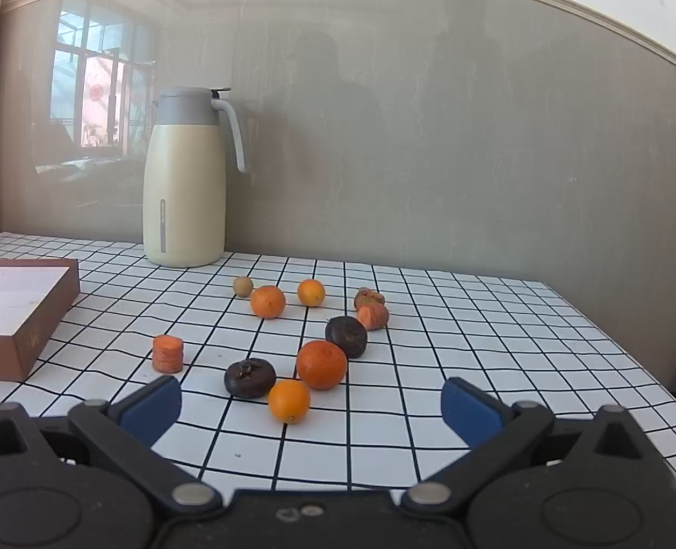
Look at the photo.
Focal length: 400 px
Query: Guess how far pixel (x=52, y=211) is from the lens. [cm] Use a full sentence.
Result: Measured from the camera, pixel (x=52, y=211) is 67.6cm away.
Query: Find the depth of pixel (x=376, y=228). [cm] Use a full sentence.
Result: The estimated depth of pixel (x=376, y=228) from the camera is 68.5cm.
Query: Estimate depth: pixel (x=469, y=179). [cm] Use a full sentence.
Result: The z-distance from the camera to pixel (x=469, y=179) is 65.6cm.
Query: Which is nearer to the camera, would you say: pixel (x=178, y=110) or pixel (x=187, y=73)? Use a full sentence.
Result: Between pixel (x=178, y=110) and pixel (x=187, y=73), the one that comes first in depth is pixel (x=178, y=110).
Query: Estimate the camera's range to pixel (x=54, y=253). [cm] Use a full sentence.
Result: The z-distance from the camera to pixel (x=54, y=253) is 56.6cm.
